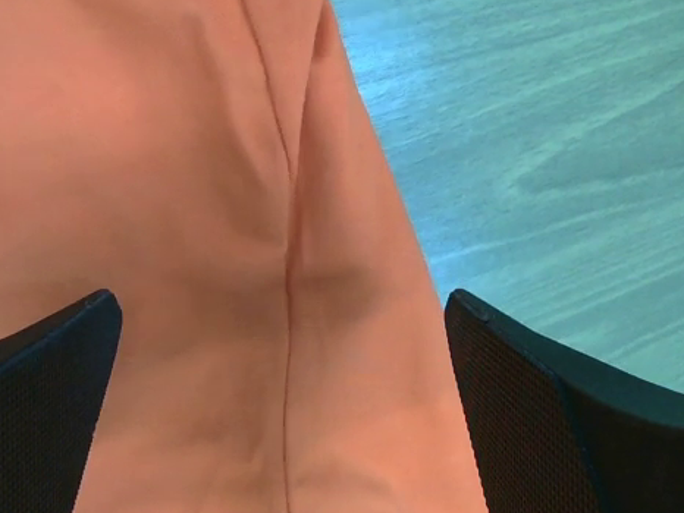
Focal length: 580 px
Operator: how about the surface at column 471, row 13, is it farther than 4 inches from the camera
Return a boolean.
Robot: True
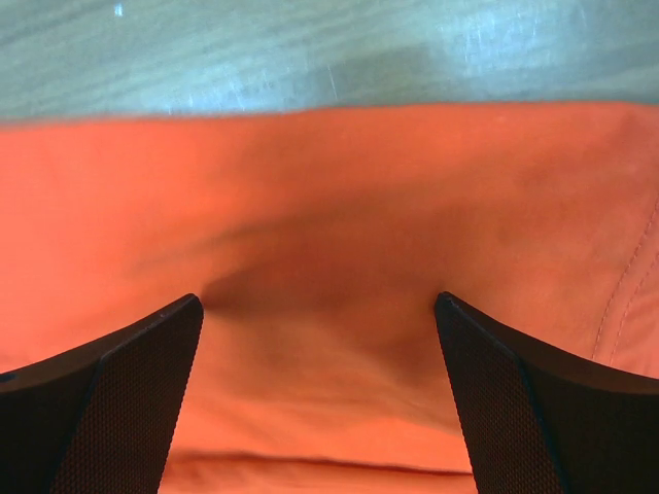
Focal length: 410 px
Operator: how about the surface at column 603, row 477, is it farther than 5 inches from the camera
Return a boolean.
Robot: False
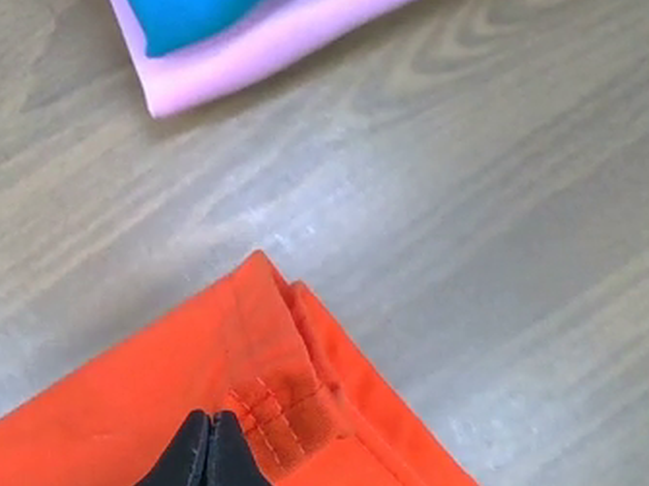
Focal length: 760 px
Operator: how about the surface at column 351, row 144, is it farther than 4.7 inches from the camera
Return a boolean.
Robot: True
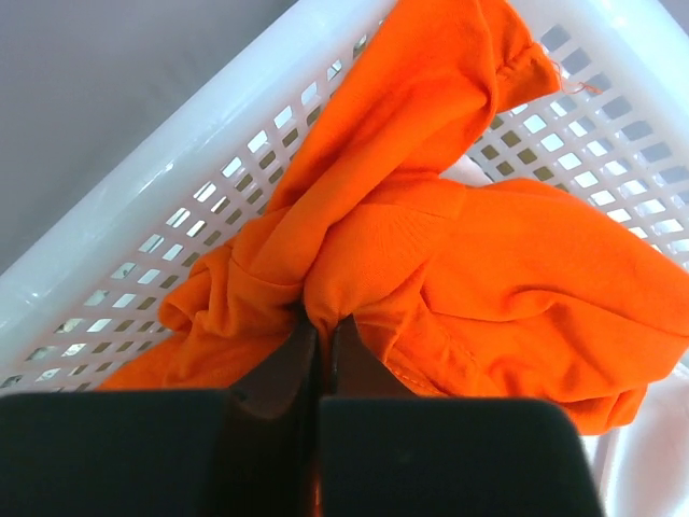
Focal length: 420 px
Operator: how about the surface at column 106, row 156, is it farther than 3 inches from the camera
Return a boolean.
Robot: True
